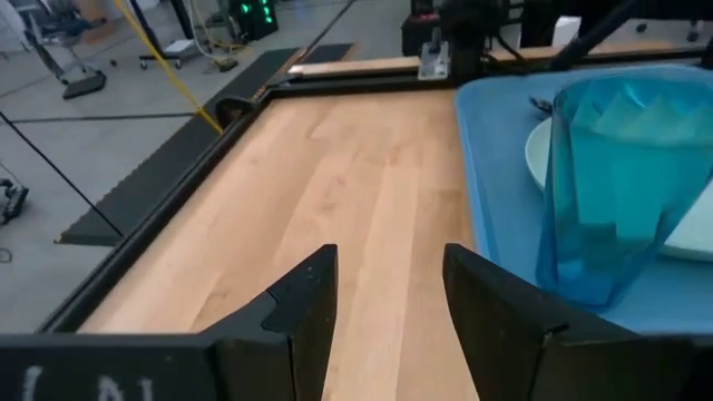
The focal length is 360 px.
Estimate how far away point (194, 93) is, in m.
3.02
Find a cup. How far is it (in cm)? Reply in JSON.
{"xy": [630, 163], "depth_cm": 18.4}
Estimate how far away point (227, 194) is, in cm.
47.1
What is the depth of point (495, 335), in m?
0.07
